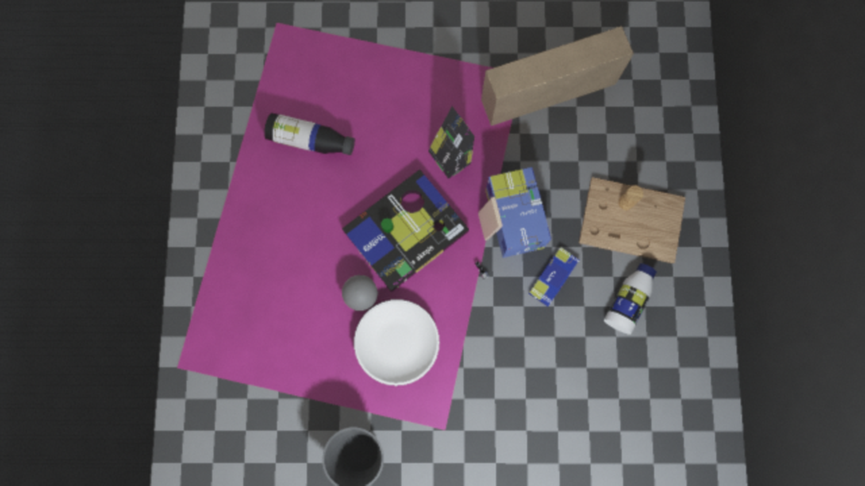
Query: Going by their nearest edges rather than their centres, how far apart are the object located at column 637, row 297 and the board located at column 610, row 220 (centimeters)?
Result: 1.9
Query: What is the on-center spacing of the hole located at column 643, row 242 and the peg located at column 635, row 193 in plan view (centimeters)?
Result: 7.2
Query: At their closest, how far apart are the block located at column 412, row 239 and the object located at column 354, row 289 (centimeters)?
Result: 1.3
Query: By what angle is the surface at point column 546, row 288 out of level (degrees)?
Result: 0
